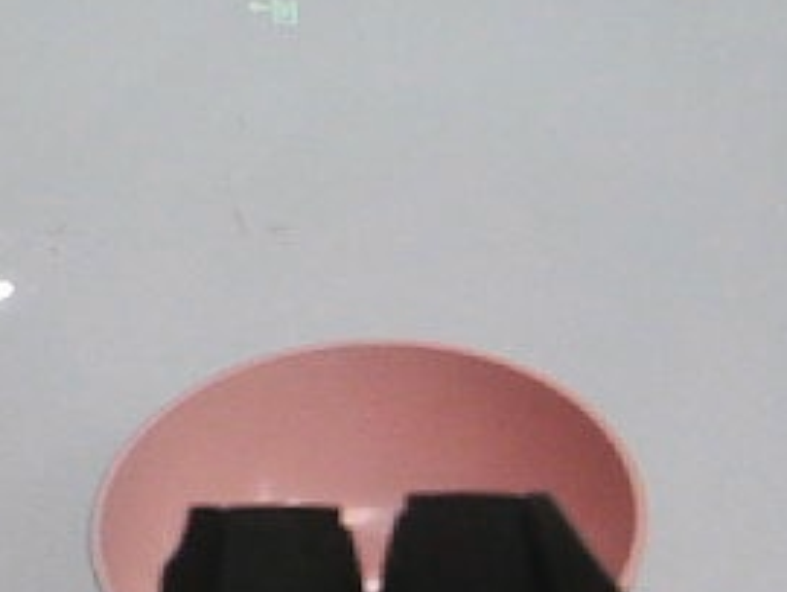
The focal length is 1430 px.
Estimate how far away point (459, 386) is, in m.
0.400
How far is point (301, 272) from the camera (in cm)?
55.5
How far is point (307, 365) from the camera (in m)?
0.404
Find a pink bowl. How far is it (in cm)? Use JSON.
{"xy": [351, 427], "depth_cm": 41.0}
